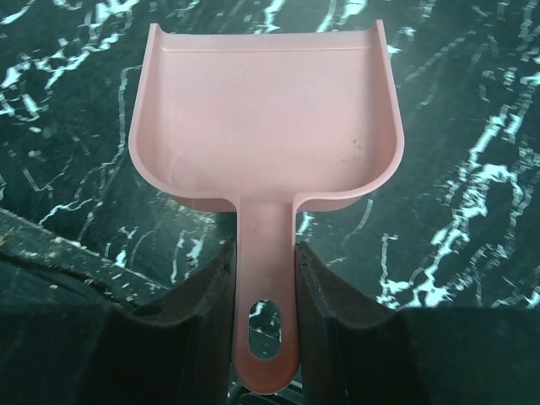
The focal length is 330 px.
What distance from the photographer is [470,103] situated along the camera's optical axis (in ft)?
0.834

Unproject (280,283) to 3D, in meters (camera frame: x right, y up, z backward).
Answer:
(0.004, -0.033, -0.141)

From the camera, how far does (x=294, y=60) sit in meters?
0.205

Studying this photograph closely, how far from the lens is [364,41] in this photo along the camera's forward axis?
206 mm

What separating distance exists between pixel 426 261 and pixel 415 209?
0.046 metres

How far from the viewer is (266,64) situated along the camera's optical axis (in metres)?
0.203

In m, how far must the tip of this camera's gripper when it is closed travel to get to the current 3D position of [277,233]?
0.009

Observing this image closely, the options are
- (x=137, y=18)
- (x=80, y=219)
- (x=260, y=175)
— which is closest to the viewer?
(x=260, y=175)

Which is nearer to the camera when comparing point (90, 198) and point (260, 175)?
point (260, 175)

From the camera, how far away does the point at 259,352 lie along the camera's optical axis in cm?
27.4

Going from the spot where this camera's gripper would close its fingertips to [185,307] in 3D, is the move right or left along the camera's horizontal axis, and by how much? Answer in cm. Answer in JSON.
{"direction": "left", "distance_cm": 1.8}

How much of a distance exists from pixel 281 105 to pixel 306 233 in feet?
0.343

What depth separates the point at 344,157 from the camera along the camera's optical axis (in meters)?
0.191

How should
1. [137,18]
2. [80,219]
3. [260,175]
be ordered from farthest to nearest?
[80,219] > [137,18] > [260,175]

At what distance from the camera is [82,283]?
0.254 meters

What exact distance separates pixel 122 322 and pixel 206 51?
20.0cm

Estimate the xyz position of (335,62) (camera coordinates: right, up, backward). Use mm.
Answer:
(40, 89, -204)

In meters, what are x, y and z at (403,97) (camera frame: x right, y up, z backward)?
(0.101, 0.082, -0.248)

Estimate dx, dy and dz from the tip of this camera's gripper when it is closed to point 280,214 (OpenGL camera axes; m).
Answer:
(0.006, 0.016, -0.001)

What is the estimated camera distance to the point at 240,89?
0.199m

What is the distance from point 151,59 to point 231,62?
4.7 cm

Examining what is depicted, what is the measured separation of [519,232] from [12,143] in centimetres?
40.0

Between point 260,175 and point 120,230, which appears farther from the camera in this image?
point 120,230

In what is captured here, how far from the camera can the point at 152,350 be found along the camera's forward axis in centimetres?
4.6

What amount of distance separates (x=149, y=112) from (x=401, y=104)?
0.593 feet

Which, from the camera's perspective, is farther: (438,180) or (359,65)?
(438,180)

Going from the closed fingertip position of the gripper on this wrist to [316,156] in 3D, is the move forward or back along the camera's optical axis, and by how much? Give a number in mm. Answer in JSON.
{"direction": "forward", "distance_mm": 42}
